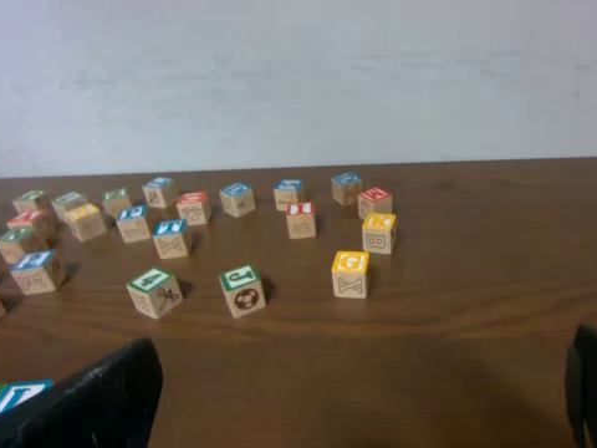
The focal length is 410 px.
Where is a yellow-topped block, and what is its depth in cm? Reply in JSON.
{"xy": [351, 274], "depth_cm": 34.9}
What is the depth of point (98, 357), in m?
0.319
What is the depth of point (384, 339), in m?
0.319
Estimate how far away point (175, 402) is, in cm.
28.0
